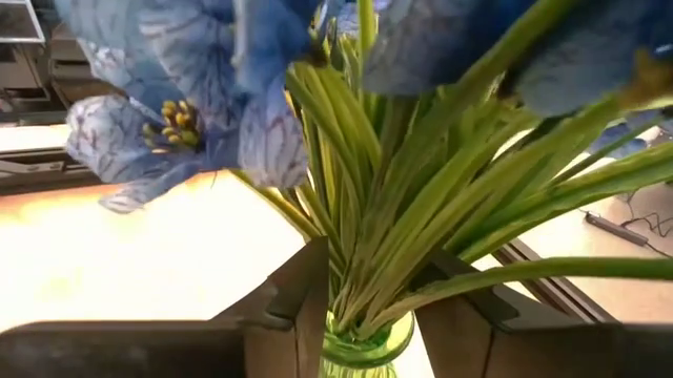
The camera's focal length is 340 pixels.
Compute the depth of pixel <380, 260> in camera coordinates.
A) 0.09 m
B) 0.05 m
A
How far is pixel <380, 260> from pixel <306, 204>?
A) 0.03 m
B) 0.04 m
A
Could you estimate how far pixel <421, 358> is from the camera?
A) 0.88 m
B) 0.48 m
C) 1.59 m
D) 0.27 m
D
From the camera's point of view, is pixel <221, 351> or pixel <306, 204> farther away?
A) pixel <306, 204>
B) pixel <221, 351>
A
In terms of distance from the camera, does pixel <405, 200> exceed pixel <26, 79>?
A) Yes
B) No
B
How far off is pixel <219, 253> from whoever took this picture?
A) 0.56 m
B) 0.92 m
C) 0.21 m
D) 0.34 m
D
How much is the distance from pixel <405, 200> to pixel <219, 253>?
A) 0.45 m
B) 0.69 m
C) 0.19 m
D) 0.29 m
D
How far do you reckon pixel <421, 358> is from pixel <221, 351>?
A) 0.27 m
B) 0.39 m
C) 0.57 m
A
